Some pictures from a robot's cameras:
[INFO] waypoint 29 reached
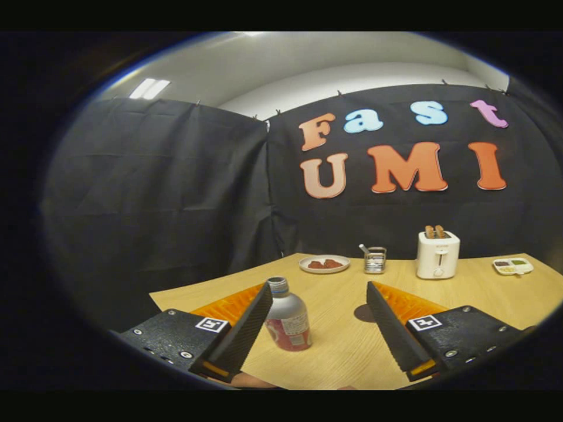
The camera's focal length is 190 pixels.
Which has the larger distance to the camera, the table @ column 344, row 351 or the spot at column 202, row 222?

Looking at the table @ column 344, row 351 and the spot at column 202, row 222, the one further back is the spot at column 202, row 222.

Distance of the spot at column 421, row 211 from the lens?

From where the picture was taken, the spot at column 421, row 211 is about 746 millimeters away.

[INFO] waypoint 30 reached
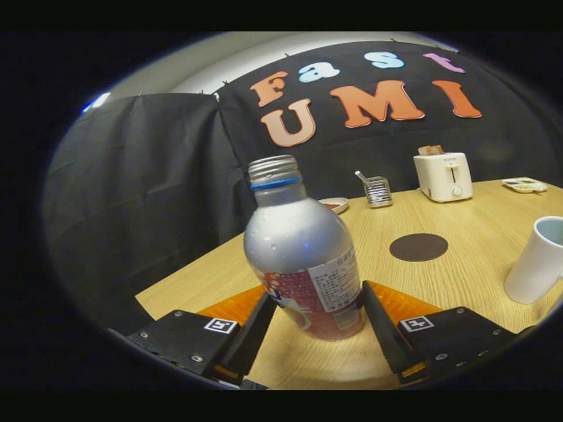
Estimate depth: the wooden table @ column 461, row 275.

The wooden table @ column 461, row 275 appears at a camera distance of 150 millimeters.

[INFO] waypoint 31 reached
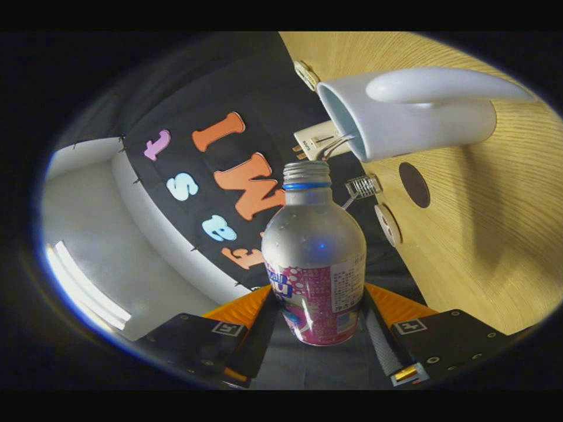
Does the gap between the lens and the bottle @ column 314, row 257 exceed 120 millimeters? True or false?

False

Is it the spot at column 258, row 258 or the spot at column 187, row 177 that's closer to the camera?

Of the spot at column 258, row 258 and the spot at column 187, row 177, the camera is closer to the spot at column 187, row 177.

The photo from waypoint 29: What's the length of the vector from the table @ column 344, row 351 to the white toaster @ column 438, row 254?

The table @ column 344, row 351 and the white toaster @ column 438, row 254 sit about 424 millimeters from each other.

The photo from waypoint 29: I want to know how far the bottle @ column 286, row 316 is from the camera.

Along the camera's viewing axis, the bottle @ column 286, row 316 is 235 millimeters out.

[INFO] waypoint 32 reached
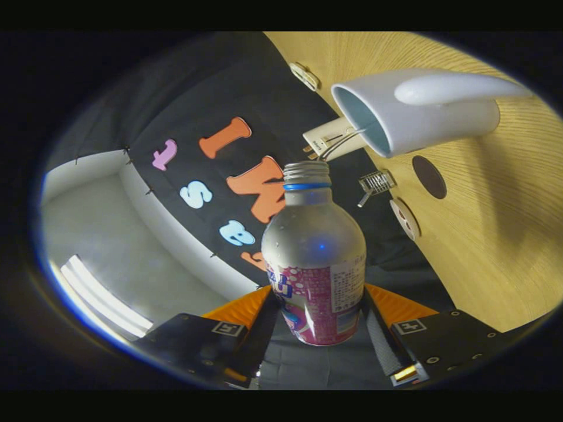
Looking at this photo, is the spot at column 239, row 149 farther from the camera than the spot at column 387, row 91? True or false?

True

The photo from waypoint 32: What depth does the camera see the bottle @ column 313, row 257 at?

Judging by eye, the bottle @ column 313, row 257 is 91 millimeters from the camera.

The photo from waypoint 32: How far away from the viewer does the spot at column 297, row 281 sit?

The spot at column 297, row 281 lies at roughly 96 millimeters from the camera.

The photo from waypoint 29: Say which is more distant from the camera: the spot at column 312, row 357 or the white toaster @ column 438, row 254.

When the spot at column 312, row 357 and the white toaster @ column 438, row 254 are compared by camera distance, the farther is the white toaster @ column 438, row 254.

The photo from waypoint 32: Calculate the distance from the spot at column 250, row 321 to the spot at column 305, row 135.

The segment joining the spot at column 250, row 321 and the spot at column 305, row 135 has a length of 508 millimeters.

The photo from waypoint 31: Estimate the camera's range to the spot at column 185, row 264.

The scene depth at the spot at column 185, row 264 is 1597 millimeters.

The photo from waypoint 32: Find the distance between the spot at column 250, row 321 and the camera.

The spot at column 250, row 321 is at a depth of 88 millimeters.

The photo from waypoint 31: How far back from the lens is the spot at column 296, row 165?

The range from the camera to the spot at column 296, row 165 is 105 millimeters.

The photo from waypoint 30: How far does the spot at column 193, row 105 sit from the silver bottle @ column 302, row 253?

The segment joining the silver bottle @ column 302, row 253 and the spot at column 193, row 105 has a length of 1459 millimeters.

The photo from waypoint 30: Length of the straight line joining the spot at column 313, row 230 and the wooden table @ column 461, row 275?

The real-world distance between the spot at column 313, row 230 and the wooden table @ column 461, row 275 is approximately 230 millimeters.

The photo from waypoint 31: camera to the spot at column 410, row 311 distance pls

Seen from the camera, the spot at column 410, row 311 lies at a depth of 76 millimeters.

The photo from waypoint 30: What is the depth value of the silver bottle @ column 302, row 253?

Seen from the camera, the silver bottle @ column 302, row 253 lies at a depth of 98 millimeters.

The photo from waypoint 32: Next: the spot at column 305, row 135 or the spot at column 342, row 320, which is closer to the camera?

Between the spot at column 305, row 135 and the spot at column 342, row 320, the lens is nearest to the spot at column 342, row 320.

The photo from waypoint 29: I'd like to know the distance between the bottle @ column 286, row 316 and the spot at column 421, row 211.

The bottle @ column 286, row 316 and the spot at column 421, row 211 sit about 860 millimeters from each other.

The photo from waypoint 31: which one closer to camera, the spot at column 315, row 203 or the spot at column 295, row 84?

From the camera's viewpoint, the closer of the spot at column 315, row 203 and the spot at column 295, row 84 is the spot at column 315, row 203.

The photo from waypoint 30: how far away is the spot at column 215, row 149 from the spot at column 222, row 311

Going straight from the spot at column 222, row 311 to the spot at column 215, row 149 covers 1269 millimeters.

